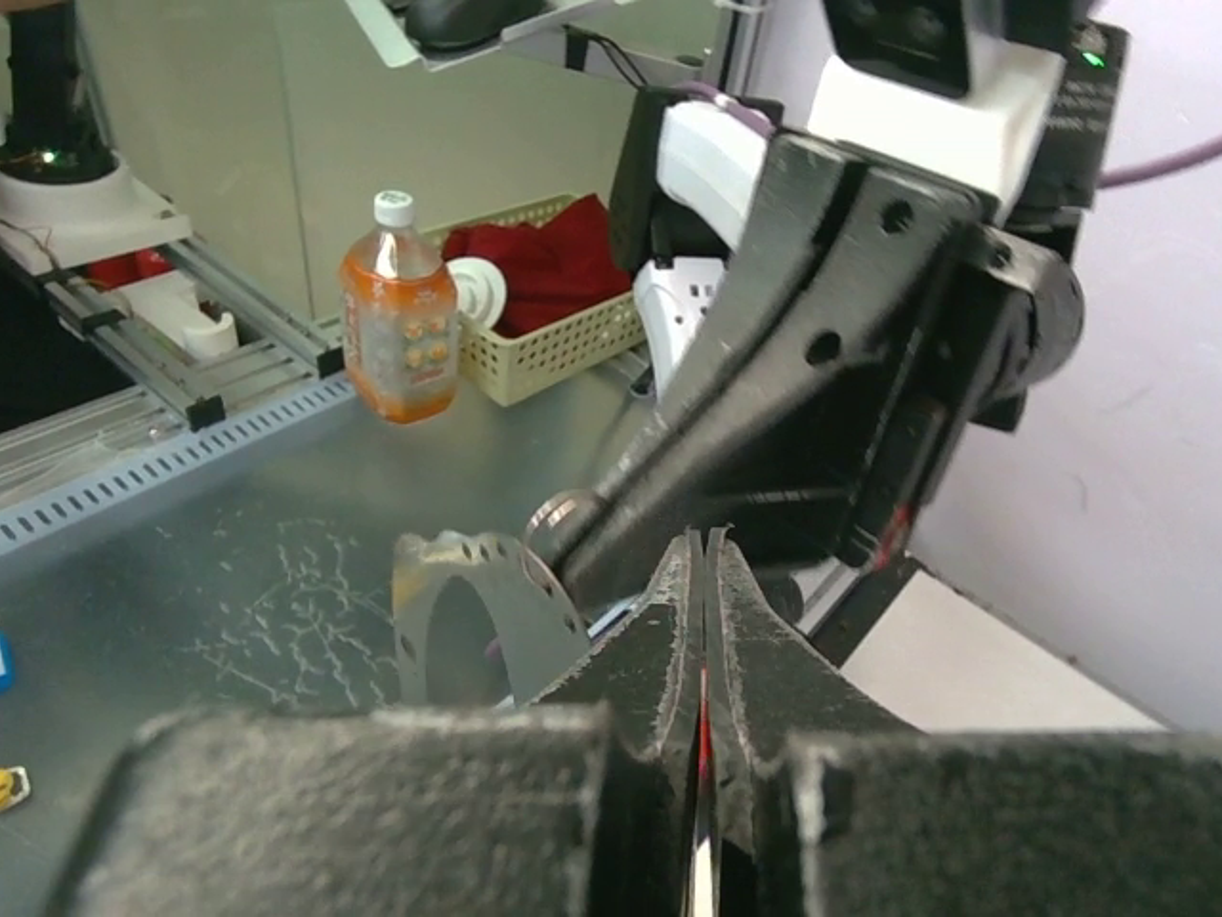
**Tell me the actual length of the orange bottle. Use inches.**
7.9in

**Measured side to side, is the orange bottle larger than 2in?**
yes

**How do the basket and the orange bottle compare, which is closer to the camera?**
the orange bottle

